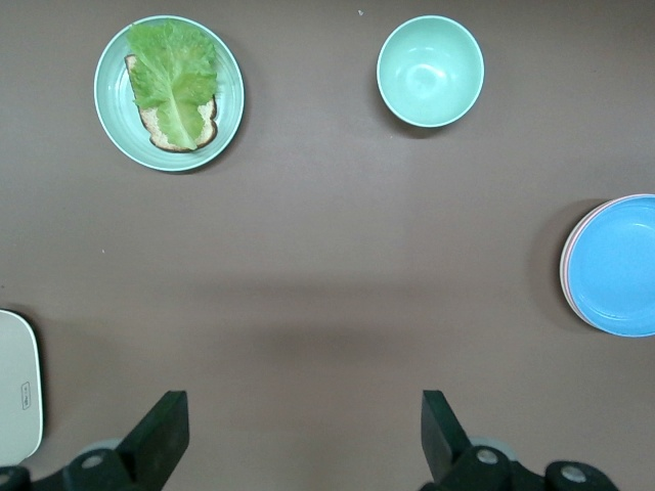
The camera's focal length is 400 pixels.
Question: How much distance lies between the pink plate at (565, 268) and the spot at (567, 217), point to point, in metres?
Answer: 0.076 m

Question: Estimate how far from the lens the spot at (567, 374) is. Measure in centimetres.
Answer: 59.4 cm

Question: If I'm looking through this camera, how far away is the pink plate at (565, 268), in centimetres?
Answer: 54.7 cm

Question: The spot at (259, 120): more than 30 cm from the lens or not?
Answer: yes

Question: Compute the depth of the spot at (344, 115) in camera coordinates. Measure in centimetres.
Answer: 55.0 cm

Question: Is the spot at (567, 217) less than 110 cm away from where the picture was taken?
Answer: yes

